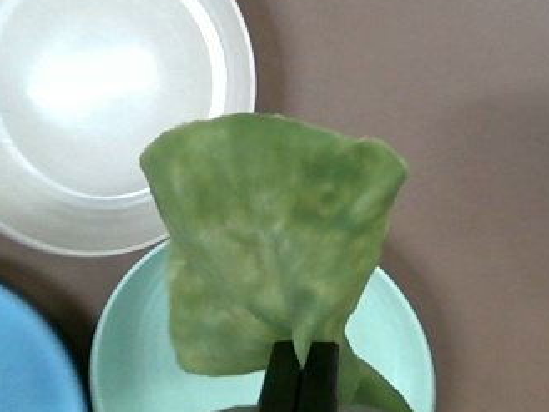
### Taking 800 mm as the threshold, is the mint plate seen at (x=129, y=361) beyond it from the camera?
No.

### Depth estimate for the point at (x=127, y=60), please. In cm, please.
36.4 cm.

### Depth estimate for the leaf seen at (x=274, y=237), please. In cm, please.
15.5 cm.

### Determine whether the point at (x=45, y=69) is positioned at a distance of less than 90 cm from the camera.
Yes.

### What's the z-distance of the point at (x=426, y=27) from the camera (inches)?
13.6 in.

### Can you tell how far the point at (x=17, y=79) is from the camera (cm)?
37.6 cm.

